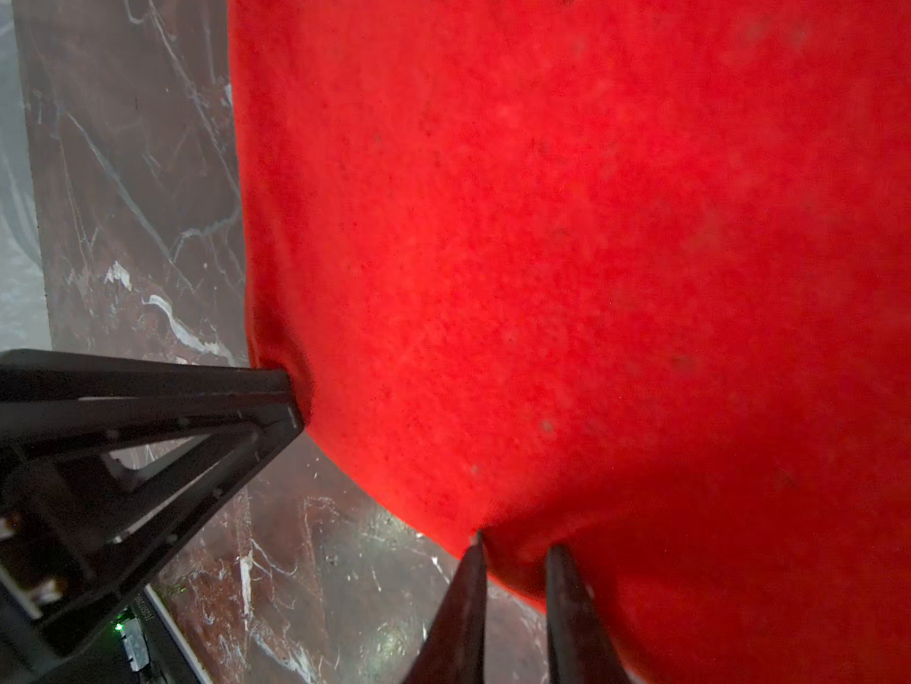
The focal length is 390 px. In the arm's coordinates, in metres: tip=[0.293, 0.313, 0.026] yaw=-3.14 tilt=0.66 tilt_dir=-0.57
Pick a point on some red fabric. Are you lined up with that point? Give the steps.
Red fabric: pixel (660, 290)
Where the gripper would land if lowered vertically: (515, 554)
Error right in the image ≈ 0.031 m
Error up in the image ≈ 0.061 m
Image right, in the arm's axes = (cos(yaw), sin(yaw)) = (cos(-3.14), sin(-3.14)) = (-1.000, -0.002)
Image up, in the arm's axes = (-sin(yaw), cos(yaw)) = (0.002, -1.000)
Move = error right · image right + error up · image up = 0.031 · (-1.000, -0.002) + 0.061 · (0.002, -1.000) = (-0.031, -0.061) m
Goal = tip + move = (0.293, 0.313) + (-0.031, -0.061) = (0.262, 0.252) m
Distance to move = √((-0.031)² + (-0.061)²) = 0.068 m
Lined up (within 0.02 m)? 0.068 ≥ 0.02, so no
